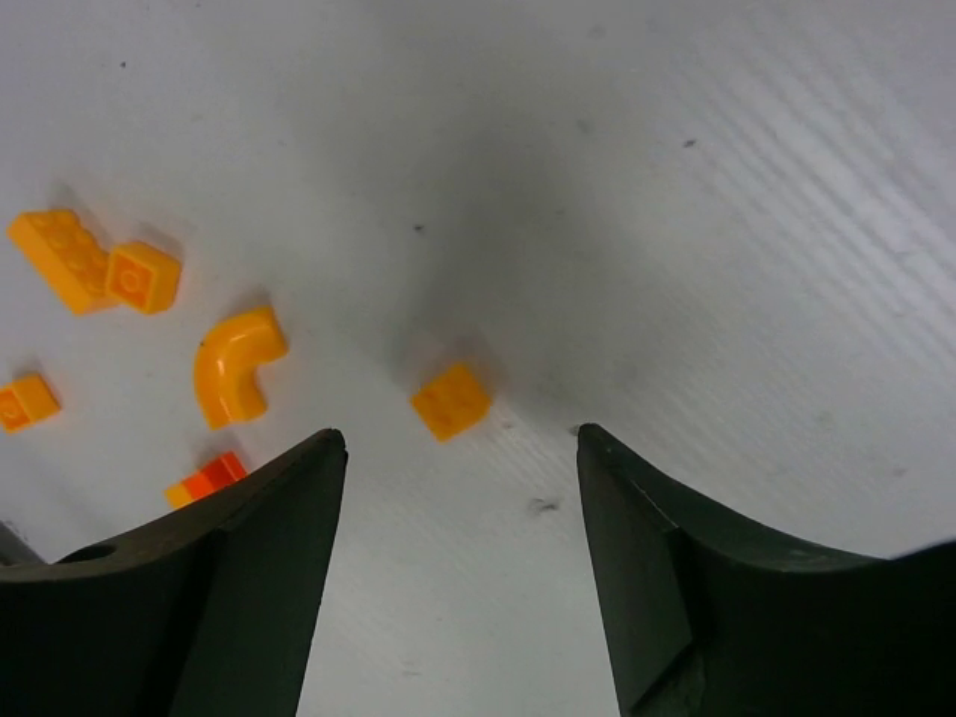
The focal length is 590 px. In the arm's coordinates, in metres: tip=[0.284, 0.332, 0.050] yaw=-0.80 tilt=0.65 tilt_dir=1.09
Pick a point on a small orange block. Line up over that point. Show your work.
Small orange block: at (450, 401)
Spot straight below the gripper: (475, 417)
Offset right in the picture ≈ -0.006 m
Offset up in the picture ≈ 0.005 m
Picture right, in the arm's axes = (cos(yaw), sin(yaw)) = (cos(-0.80), sin(-0.80)) = (0.697, -0.717)
Picture up, in the arm's axes = (-sin(yaw), cos(yaw)) = (0.717, 0.697)
Move = offset right * picture right + offset up * picture up = -0.006 * (0.697, -0.717) + 0.005 * (0.717, 0.697) = (-0.001, 0.008) m
Target = tip + move = (0.284, 0.332) + (-0.001, 0.008) = (0.283, 0.340) m
Length of the move = sqrt((-0.001)^2 + 0.008^2) = 0.008 m
Lined up before moving (within 0.02 m)? 0.008 < 0.02, so yes
